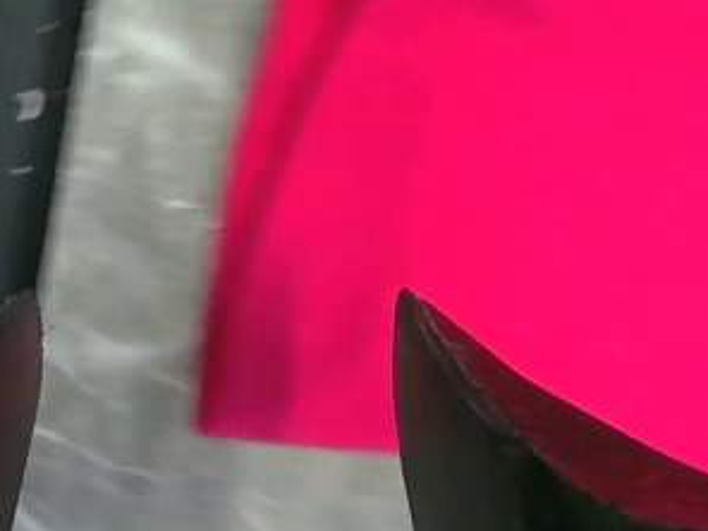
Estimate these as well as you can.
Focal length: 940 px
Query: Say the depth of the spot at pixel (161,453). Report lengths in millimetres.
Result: 213 mm
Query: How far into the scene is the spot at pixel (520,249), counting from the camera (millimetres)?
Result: 211 mm
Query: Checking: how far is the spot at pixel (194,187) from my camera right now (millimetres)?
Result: 192 mm
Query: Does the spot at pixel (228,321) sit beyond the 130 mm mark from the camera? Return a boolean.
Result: true
